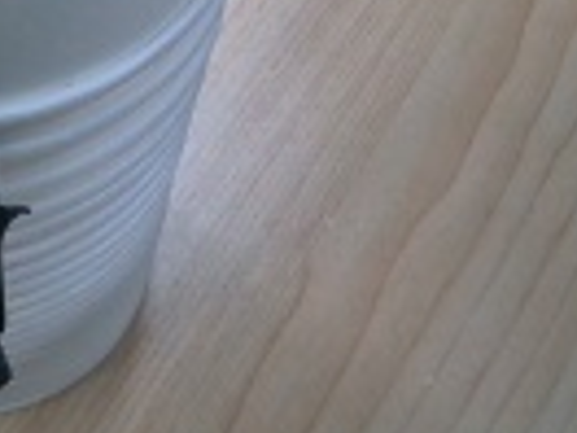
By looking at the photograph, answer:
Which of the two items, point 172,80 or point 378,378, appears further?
point 378,378

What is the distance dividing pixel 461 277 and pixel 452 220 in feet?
0.046

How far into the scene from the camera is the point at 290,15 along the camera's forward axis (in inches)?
9.36

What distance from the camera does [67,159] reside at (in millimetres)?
97

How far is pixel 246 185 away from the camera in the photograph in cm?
21.4

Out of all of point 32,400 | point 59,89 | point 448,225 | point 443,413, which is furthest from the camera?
point 448,225

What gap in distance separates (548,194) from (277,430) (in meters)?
0.089

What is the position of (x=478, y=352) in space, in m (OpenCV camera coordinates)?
(0.040, 0.029, 0.209)

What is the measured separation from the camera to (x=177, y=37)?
0.094 metres

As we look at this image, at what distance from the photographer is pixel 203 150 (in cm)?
21.5

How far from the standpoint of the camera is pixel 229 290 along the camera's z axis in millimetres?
201

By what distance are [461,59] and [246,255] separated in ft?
0.265

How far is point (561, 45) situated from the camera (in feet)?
0.829

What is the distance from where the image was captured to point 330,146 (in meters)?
0.223

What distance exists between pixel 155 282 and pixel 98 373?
2.3 cm

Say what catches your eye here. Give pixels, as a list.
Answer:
- white ribbed plastic cup [19, 247]

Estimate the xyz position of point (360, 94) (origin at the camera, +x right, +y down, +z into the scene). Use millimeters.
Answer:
(17, -30, 232)

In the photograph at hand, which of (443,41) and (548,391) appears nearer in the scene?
(548,391)
